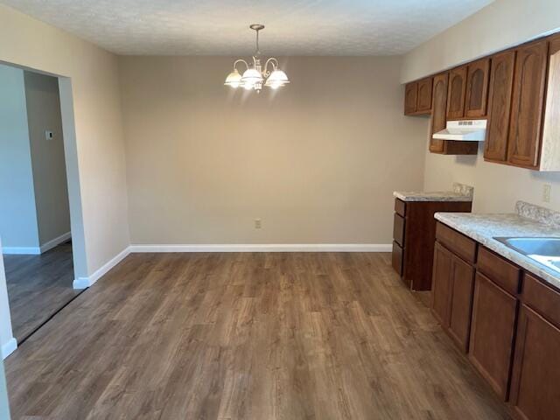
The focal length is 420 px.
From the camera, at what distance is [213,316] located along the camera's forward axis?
3801mm

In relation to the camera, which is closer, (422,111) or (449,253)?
(449,253)

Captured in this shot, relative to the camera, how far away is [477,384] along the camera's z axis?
279 cm

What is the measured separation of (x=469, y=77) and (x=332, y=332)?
2429 mm

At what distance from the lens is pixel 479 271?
2695 millimetres

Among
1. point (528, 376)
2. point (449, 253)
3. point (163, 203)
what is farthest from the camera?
point (163, 203)

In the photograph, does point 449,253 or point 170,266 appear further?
point 170,266

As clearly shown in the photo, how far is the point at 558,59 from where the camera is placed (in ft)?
8.14

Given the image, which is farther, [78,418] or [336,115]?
[336,115]

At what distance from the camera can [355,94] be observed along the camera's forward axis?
214 inches

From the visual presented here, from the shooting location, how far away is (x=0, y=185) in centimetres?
549

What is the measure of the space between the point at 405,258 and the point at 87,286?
3322mm

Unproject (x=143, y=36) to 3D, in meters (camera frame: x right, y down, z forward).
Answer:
(-1.35, -1.72, 4.18)

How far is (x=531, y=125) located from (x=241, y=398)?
250 cm

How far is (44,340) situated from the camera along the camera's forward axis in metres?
3.35

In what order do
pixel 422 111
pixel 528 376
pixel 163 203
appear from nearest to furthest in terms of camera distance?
pixel 528 376 < pixel 422 111 < pixel 163 203

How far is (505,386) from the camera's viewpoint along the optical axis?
2379 mm

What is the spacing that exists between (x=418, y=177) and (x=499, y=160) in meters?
2.51

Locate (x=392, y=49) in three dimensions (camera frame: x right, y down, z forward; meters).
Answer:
(1.29, -1.84, 4.86)

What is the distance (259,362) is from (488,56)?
286 centimetres

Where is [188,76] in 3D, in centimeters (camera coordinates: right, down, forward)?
(-116, -169, 537)

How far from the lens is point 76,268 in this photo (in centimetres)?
446

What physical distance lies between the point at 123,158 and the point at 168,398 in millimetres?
3690
